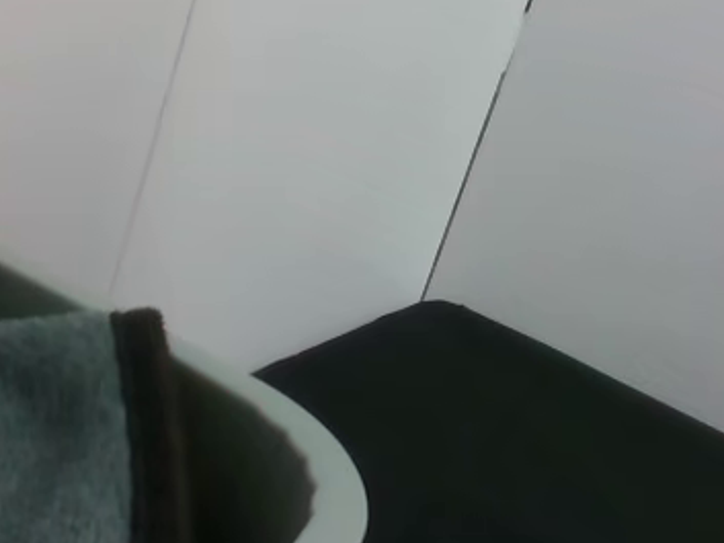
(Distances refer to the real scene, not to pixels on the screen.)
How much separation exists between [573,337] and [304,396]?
0.244 m

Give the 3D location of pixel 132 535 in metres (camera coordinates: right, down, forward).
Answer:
(-0.036, 0.041, 0.199)

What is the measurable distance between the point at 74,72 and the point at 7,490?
0.282 metres

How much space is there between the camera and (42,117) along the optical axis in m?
0.464

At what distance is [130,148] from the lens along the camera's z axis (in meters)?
0.515

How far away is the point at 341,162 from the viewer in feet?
2.226

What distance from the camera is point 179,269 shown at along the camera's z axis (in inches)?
23.05

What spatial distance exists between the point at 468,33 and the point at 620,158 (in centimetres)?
13.9

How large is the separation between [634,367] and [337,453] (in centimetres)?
63.8

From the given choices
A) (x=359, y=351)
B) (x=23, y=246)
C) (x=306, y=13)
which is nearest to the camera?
(x=23, y=246)

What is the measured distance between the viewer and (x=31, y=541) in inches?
7.85

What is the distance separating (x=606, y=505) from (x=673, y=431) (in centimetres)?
14.3

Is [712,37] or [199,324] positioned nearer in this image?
[199,324]

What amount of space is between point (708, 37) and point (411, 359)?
27.6 cm

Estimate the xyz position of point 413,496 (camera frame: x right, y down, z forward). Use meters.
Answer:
(0.025, 0.109, 0.608)

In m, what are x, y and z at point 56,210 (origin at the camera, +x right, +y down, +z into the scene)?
(-0.119, -0.024, 0.493)

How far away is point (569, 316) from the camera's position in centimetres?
84.2

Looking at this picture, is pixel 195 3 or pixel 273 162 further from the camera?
pixel 273 162

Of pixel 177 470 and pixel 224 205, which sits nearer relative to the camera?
pixel 177 470

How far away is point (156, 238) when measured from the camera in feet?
1.837

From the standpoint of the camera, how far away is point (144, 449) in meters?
0.210

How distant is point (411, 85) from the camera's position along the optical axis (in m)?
0.713

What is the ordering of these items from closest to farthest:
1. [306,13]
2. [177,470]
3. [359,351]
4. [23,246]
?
[177,470], [23,246], [306,13], [359,351]
